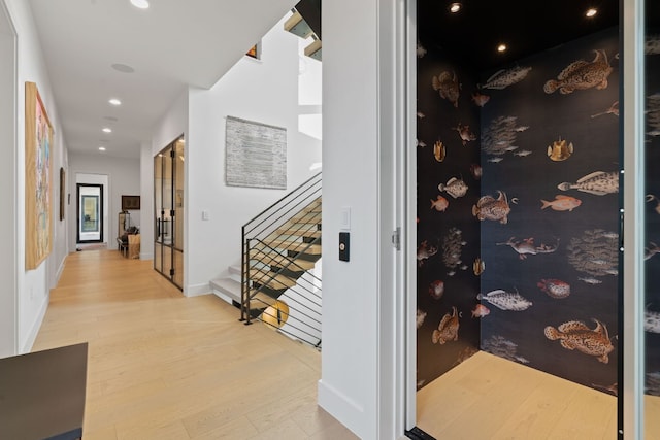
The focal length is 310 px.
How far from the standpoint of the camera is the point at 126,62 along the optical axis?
3.64 m

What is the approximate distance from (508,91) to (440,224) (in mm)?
1182

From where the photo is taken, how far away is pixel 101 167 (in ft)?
30.8

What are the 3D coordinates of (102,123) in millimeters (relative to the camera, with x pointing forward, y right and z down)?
(6172, -4523, -1928)

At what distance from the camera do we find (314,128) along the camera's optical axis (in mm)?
5656

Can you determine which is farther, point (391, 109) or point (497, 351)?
point (497, 351)

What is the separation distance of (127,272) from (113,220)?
465 centimetres

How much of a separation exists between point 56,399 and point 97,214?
14582 millimetres

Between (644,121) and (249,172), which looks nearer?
(644,121)

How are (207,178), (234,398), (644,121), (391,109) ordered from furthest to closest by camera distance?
1. (207,178)
2. (234,398)
3. (391,109)
4. (644,121)

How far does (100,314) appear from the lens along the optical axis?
345 centimetres

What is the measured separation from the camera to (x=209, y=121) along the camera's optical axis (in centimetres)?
437

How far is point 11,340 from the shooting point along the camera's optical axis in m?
2.19

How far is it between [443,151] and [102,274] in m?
6.21

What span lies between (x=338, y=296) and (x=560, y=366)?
1.67 meters

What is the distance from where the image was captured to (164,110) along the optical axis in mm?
5301

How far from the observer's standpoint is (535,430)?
1.62 m

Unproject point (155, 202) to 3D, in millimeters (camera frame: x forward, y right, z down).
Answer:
(5973, -3364, -337)

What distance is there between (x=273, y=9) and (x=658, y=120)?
2689mm

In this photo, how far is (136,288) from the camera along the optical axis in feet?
15.2

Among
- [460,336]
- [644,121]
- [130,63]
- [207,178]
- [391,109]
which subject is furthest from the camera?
[207,178]

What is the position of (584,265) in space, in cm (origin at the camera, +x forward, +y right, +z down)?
(202, 166, 30)

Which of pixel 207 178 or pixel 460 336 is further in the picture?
pixel 207 178
